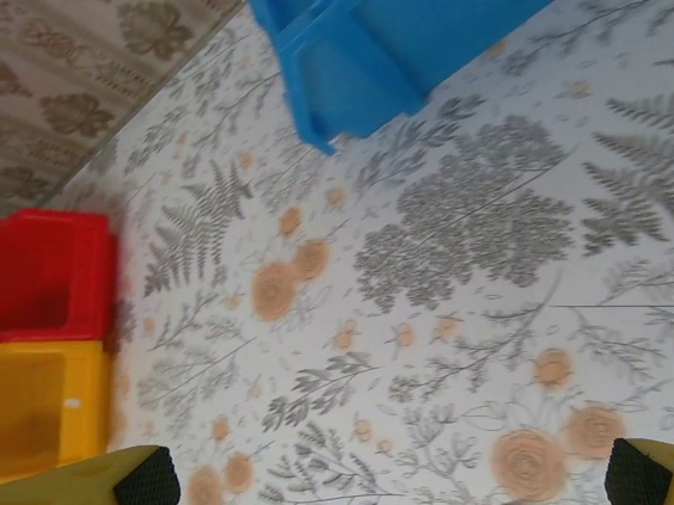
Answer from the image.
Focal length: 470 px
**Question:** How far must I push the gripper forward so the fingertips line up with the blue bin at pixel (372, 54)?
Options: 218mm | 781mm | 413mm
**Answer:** 218mm

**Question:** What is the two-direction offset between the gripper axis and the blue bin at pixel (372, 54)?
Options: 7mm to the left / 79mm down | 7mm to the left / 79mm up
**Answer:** 7mm to the left / 79mm up

